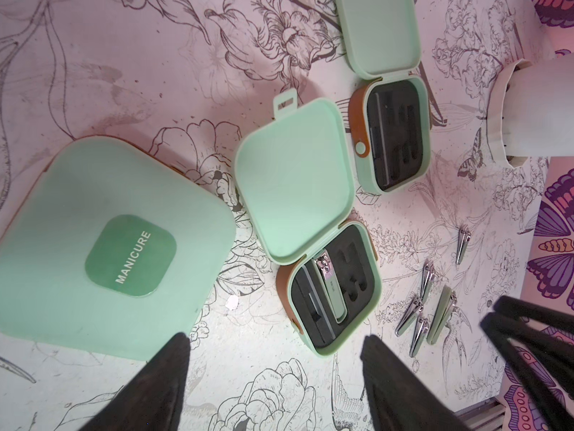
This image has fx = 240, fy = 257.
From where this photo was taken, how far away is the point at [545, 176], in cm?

The camera is 56.7 cm from the point at [545, 176].

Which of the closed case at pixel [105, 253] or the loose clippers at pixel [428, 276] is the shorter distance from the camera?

The closed case, by the look of it.

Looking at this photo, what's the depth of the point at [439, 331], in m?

About 0.371 m from the camera.

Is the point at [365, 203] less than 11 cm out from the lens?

no

